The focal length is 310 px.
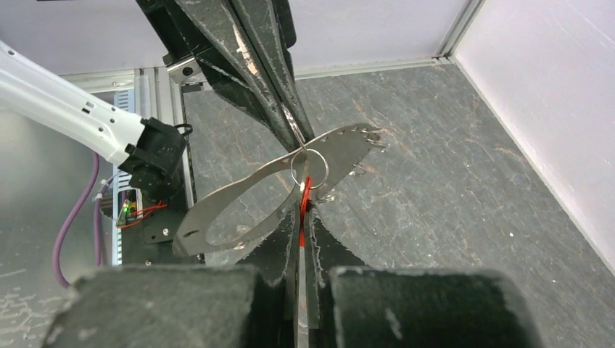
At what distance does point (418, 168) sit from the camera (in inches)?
25.11

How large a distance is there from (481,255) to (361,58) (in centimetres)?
56.0

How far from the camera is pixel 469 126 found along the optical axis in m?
0.718

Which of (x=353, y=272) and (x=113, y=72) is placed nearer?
(x=353, y=272)

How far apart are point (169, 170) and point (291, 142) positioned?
34.3 centimetres

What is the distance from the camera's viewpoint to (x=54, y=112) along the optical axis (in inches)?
14.06

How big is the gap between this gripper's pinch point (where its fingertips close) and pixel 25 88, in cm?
37.6

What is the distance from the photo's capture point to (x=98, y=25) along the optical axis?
1.926 ft

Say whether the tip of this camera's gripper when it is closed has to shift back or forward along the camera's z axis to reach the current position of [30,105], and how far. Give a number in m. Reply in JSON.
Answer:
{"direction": "forward", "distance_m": 0.197}

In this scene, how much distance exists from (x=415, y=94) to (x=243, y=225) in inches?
20.18

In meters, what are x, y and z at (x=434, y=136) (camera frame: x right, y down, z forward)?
(0.284, -0.085, 0.689)

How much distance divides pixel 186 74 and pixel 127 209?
413 mm

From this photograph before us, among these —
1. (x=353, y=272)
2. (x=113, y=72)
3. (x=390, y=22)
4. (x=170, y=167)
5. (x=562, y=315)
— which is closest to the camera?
(x=353, y=272)

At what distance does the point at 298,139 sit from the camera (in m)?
0.142

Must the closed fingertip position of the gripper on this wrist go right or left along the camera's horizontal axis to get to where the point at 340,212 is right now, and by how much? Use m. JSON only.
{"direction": "right", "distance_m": 0.064}

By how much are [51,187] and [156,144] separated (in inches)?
9.70

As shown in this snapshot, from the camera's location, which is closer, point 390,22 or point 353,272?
point 353,272

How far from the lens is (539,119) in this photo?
2.223 ft

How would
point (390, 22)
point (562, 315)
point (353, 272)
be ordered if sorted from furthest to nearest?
point (390, 22)
point (562, 315)
point (353, 272)

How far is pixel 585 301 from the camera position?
0.536 metres

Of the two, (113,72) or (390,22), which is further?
(390,22)

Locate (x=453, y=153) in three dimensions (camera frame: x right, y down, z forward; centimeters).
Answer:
(31.7, -4.7, 67.1)

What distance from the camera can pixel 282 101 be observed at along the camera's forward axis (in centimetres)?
14.0

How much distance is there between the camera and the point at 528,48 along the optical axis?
67.4 centimetres

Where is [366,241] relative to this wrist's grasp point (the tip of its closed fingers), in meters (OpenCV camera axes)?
(0.107, 0.098, 0.394)

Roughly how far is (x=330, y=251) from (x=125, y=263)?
0.488 metres

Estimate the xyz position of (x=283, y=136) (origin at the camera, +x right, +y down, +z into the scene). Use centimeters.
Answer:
(-1.0, -1.8, 14.4)
